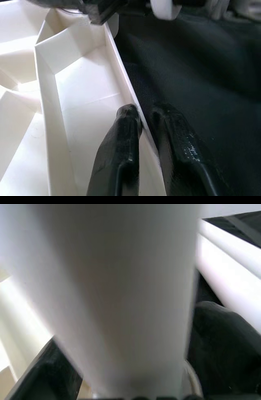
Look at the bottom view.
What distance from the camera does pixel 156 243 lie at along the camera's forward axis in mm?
44

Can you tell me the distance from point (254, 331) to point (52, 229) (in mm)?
79

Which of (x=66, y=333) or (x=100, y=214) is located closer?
(x=100, y=214)

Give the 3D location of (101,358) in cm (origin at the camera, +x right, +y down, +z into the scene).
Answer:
(-1.1, 2.3, 6.4)

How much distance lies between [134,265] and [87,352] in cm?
4.0

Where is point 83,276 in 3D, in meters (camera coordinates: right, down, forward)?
(-0.014, -0.007, 0.048)

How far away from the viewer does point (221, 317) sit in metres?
0.071

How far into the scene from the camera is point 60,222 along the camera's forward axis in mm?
41

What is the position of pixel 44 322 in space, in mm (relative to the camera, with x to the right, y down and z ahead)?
(-34, 9, 65)

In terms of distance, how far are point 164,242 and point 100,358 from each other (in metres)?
0.048

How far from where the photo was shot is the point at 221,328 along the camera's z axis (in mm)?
68

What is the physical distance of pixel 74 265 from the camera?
46mm

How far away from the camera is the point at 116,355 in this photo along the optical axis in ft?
0.202

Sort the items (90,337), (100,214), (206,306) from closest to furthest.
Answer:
(100,214)
(90,337)
(206,306)

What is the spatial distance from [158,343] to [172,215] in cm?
4.2

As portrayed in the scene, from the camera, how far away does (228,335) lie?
0.066 meters

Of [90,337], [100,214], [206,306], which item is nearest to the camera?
[100,214]

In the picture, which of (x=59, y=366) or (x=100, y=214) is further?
(x=59, y=366)

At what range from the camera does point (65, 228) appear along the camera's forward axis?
0.041 meters

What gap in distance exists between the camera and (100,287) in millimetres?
49

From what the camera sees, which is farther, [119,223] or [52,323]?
[52,323]

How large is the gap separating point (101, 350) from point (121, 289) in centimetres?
2.7

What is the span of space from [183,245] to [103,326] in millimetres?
35
